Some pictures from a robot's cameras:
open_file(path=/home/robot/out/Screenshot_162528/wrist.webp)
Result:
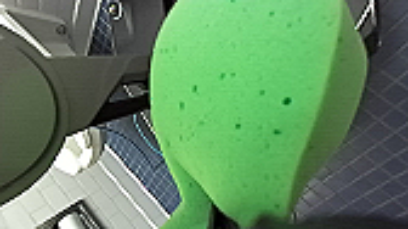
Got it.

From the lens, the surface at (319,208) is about 774 mm away.
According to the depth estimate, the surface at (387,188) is 652 mm from the camera.
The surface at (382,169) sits 643 mm from the camera.
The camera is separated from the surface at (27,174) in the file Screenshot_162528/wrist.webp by 149 mm.
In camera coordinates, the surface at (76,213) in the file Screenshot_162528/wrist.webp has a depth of 1023 mm.
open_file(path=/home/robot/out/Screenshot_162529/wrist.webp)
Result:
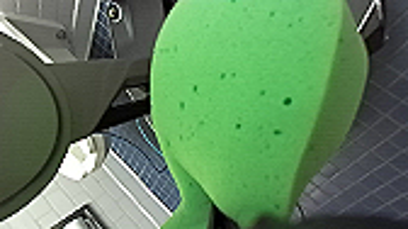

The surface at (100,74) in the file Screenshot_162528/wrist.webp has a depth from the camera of 224 mm.
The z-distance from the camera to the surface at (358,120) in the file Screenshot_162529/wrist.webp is 634 mm.
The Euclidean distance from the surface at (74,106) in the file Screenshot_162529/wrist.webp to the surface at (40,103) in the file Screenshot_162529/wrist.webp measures 55 mm.
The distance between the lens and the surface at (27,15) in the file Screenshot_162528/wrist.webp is 838 mm.
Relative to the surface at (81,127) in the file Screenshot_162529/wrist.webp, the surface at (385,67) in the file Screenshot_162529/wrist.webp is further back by 362 mm.
